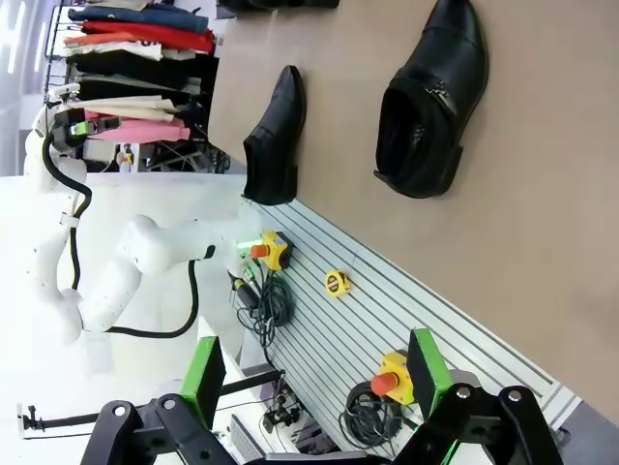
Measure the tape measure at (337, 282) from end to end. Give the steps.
Physical size ≈ 5.9 cm
Edge pixels: (337, 270), (337, 296)
Apparent size = 296 - 270 = 26 px
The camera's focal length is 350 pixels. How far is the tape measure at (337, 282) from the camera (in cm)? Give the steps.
Depth = focal length · physical size / apparent size = 350 · 5.9 / 26 = 79.4 cm
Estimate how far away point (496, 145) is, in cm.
35.8
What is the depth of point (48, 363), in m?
1.589
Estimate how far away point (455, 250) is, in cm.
41.7
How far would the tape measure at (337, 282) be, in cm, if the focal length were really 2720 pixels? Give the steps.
Depth = focal length · physical size / apparent size = 2720 · 5.9 / 26 = 617.2 cm
